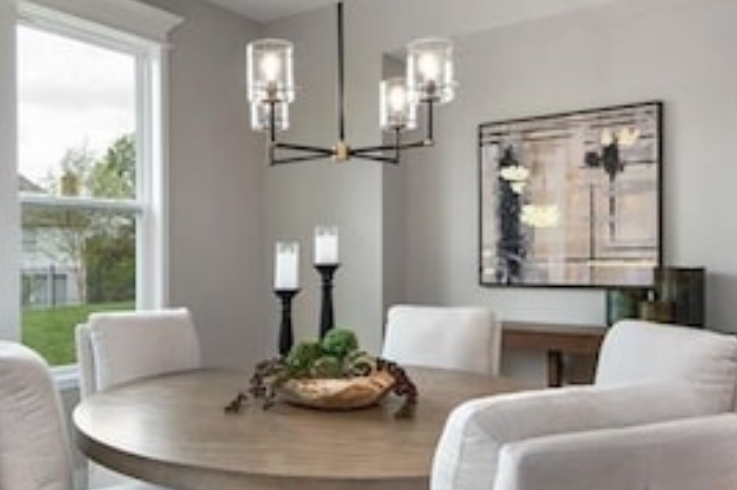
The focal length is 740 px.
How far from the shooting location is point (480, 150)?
4239 mm

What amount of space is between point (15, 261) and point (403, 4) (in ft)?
7.95

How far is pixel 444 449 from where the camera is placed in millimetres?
1157

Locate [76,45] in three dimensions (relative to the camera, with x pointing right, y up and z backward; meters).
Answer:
(-1.47, 0.99, -3.56)

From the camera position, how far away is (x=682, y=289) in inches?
133

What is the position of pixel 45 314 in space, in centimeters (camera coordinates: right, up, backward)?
(-156, -33, -335)

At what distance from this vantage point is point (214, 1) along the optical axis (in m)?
4.23

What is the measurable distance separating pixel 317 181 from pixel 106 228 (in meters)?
1.28

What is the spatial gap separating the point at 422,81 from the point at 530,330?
1.76m

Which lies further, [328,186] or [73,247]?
[328,186]

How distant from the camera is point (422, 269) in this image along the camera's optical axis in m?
4.41

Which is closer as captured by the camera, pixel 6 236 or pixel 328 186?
pixel 6 236

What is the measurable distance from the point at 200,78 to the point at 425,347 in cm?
223

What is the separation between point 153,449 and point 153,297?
2.46 metres

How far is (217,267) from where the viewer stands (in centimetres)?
424

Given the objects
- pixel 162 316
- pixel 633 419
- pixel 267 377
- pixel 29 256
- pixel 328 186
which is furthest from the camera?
pixel 328 186

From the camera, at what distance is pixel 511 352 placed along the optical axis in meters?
4.06

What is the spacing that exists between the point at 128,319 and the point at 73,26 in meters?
1.69

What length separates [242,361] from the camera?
14.3 ft

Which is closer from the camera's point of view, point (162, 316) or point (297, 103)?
point (162, 316)

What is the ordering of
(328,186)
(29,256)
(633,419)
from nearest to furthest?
(633,419)
(29,256)
(328,186)

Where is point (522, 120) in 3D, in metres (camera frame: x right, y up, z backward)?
(0.77, 0.65, -4.11)

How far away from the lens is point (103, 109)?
146 inches
